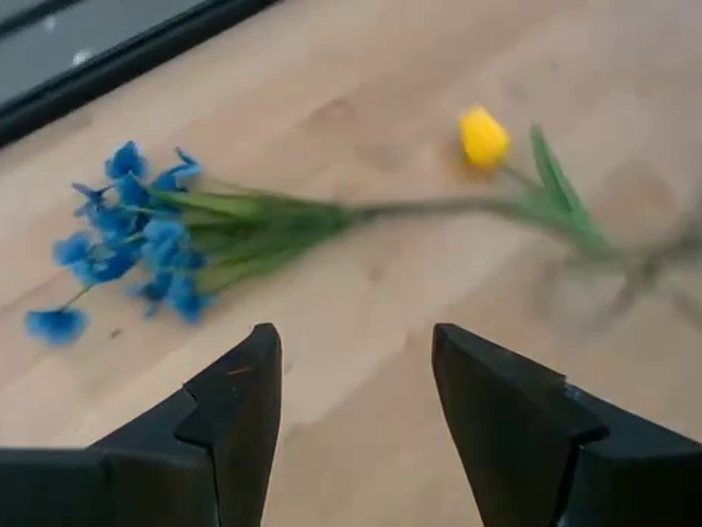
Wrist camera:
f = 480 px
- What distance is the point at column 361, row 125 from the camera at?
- Roughly 0.392 metres.
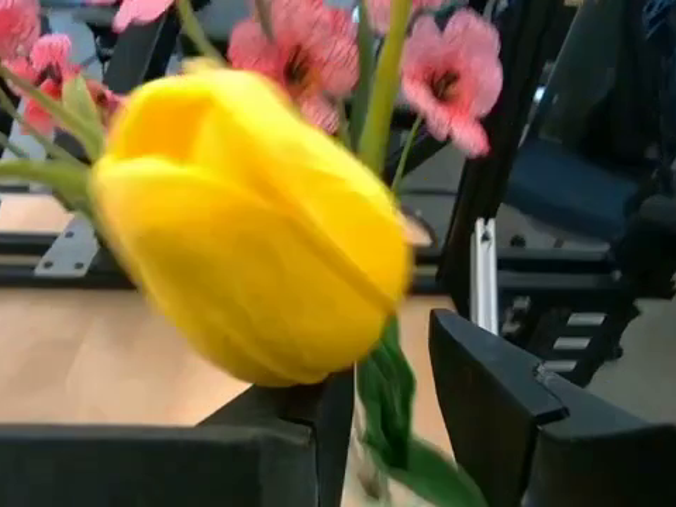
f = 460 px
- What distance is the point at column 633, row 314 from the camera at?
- Roughly 0.547 metres.
